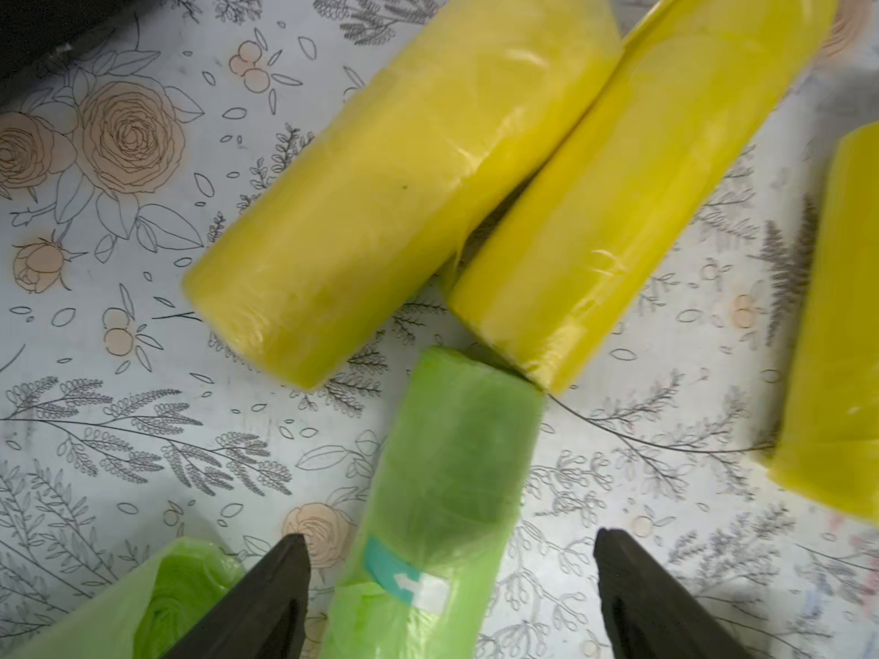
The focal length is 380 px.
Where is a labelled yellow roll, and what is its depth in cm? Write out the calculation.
Pixel: (716, 55)
Endpoints: (585, 116), (702, 201)
Apparent size = √((702 - 585)² + (201 - 116)²) = 145 px
Real size ≈ 4.4 cm
Depth = focal length · real size / apparent size = 380 · 4.4 / 145 = 11.5 cm
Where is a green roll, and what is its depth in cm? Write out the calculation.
Pixel: (410, 602)
Endpoints: (368, 502), (505, 546)
Apparent size = √((505 - 368)² + (546 - 502)²) = 144 px
Real size ≈ 4.4 cm
Depth = focal length · real size / apparent size = 380 · 4.4 / 144 = 11.6 cm
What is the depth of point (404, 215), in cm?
10.6
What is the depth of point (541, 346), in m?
0.11
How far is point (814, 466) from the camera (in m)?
0.14
